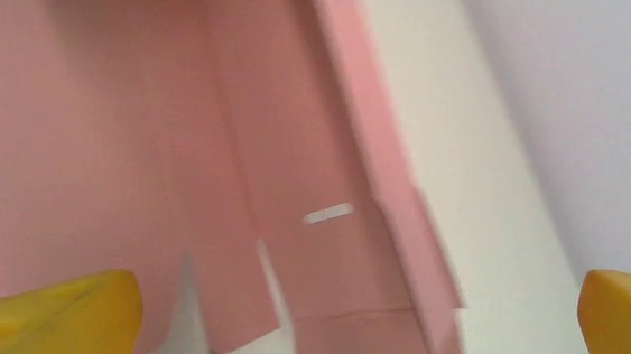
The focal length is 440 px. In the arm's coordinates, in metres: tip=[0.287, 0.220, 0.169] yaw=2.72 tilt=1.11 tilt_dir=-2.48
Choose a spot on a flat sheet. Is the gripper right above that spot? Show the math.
Flat sheet: pixel (135, 133)
Going straight down, the gripper lands at: (130, 312)
Error right in the image ≈ -0.017 m
Error up in the image ≈ 0.080 m
Image right, in the arm's axes = (cos(yaw), sin(yaw)) = (cos(2.72), sin(2.72)) = (-0.912, 0.409)
Image up, in the arm's axes = (-sin(yaw), cos(yaw)) = (-0.409, -0.912)
Move = error right × image right + error up × image up = -0.017 × (-0.912, 0.409) + 0.080 × (-0.409, -0.912) = (-0.017, -0.080) m
Target = tip + move = (0.287, 0.220) + (-0.017, -0.080) = (0.270, 0.140) m
Length of the move = √((-0.017)² + (-0.080)²) = 0.082 m
Lined up (within 0.02 m)? 0.082 ≥ 0.02, so no
